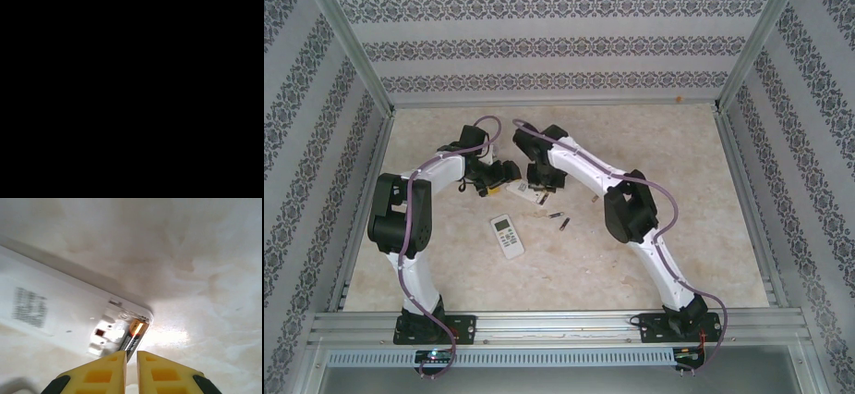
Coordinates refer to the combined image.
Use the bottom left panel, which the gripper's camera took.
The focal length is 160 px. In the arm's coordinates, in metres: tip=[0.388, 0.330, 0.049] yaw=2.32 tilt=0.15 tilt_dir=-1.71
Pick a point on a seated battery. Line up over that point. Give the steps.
Seated battery: at (134, 334)
Going straight down, the gripper lands at: (134, 336)
Gap right in the picture: about 0.000 m
Gap up in the picture: about 0.001 m
Picture right, in the arm's axes = (cos(yaw), sin(yaw)) = (cos(2.32), sin(2.32)) = (-0.681, 0.732)
Picture up, in the arm's axes = (-sin(yaw), cos(yaw)) = (-0.732, -0.681)
Move = gap right * picture right + gap up * picture up = 0.000 * (-0.681, 0.732) + 0.001 * (-0.732, -0.681) = (-0.001, -0.001) m
Goal = tip + move = (0.388, 0.330) + (-0.001, -0.001) = (0.387, 0.329) m
Length of the move = sqrt((-0.001)^2 + (-0.001)^2) = 0.001 m
Lined up before moving (within 0.02 m)? 0.001 < 0.02, so yes
